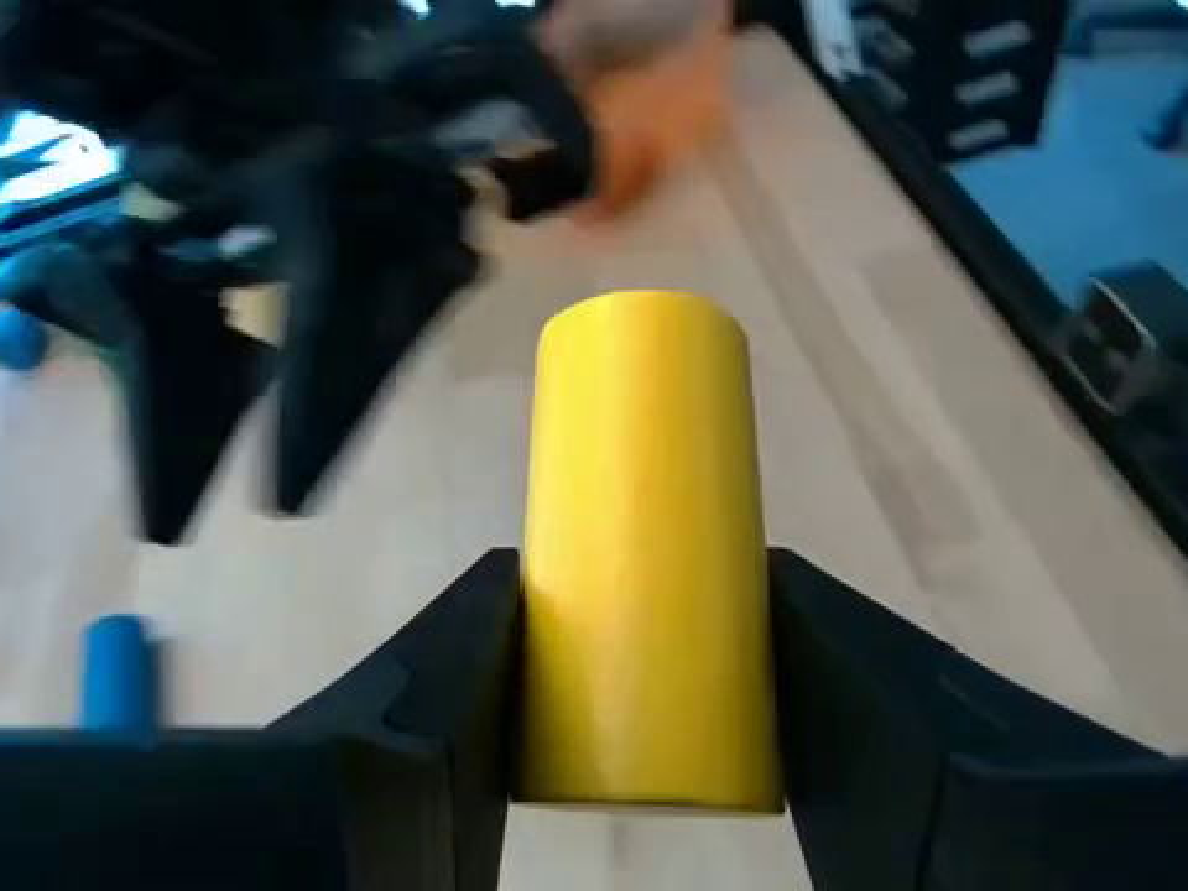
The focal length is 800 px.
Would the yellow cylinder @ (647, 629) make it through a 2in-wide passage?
Yes
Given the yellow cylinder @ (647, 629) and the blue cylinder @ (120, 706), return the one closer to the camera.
The yellow cylinder
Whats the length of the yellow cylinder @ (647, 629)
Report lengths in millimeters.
61mm
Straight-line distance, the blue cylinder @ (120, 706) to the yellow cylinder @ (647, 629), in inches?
13.7in
